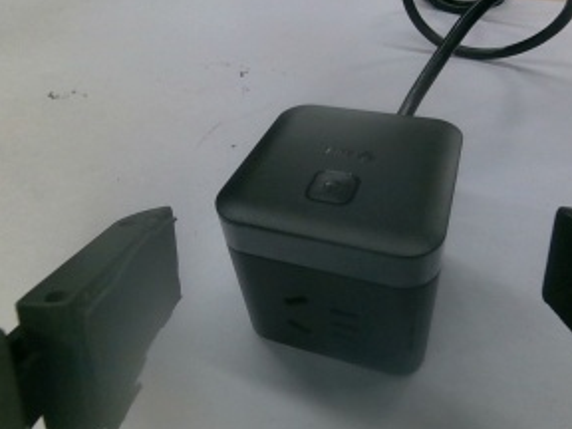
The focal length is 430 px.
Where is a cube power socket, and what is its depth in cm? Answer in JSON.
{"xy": [344, 233], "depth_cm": 10.3}
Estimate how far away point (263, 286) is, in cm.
12.4
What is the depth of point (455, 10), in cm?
35.3
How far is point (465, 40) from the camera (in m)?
0.32
